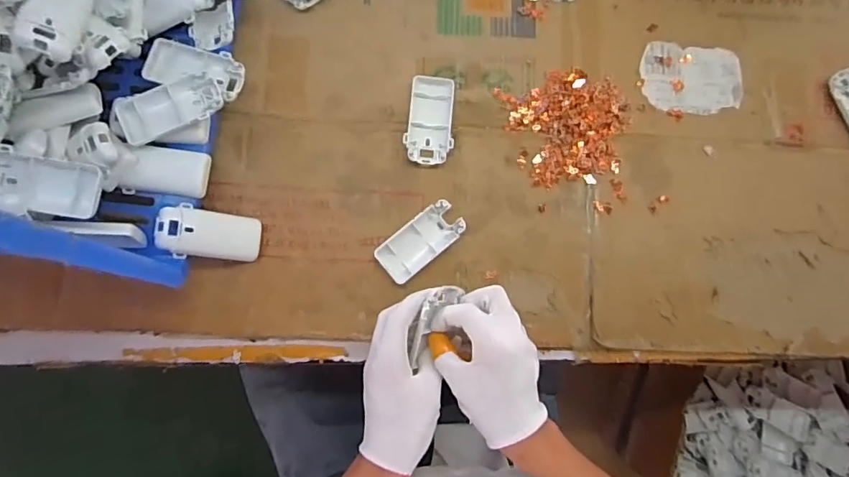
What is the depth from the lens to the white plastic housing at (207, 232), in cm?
48.7
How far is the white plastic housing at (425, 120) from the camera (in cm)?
54.1
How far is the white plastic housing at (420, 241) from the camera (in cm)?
52.2
